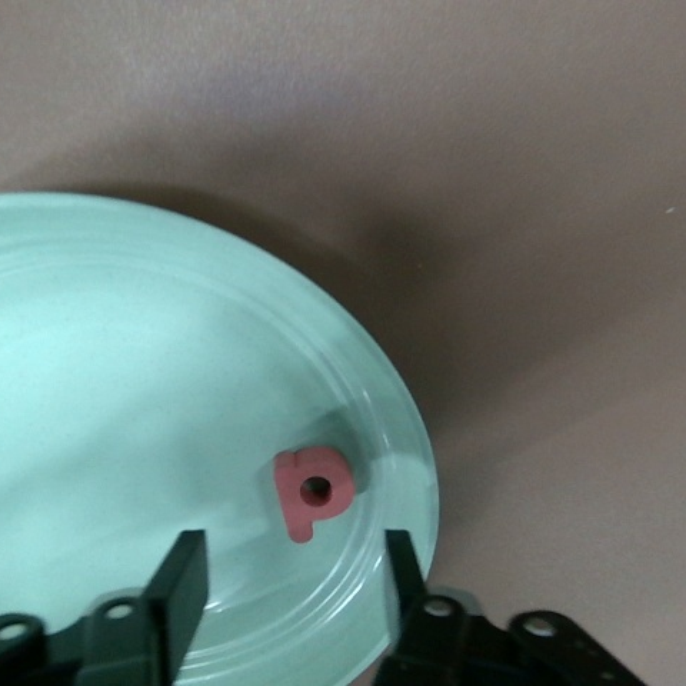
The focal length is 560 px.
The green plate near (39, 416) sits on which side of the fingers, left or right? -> Left
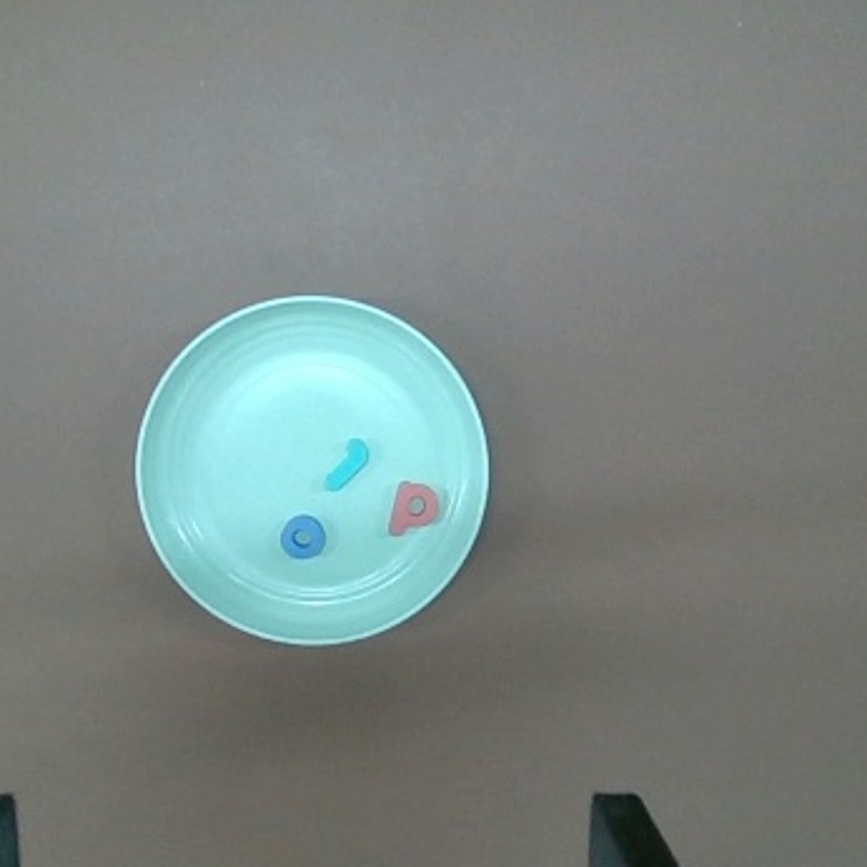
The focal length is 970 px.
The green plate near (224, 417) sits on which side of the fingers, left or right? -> Left
